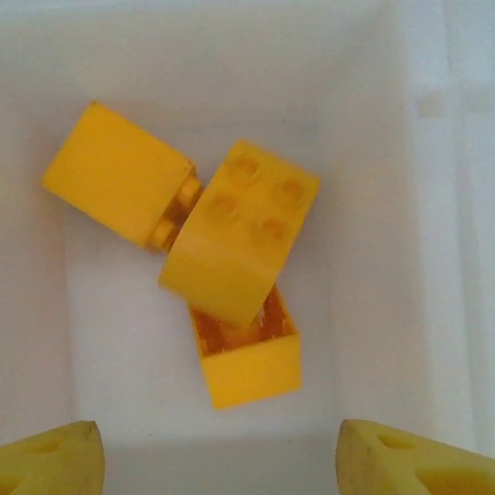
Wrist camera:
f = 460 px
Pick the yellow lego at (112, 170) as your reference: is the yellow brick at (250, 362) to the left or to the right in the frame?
right

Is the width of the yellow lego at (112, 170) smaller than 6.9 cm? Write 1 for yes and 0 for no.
1

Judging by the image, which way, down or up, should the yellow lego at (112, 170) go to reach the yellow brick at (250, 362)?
down

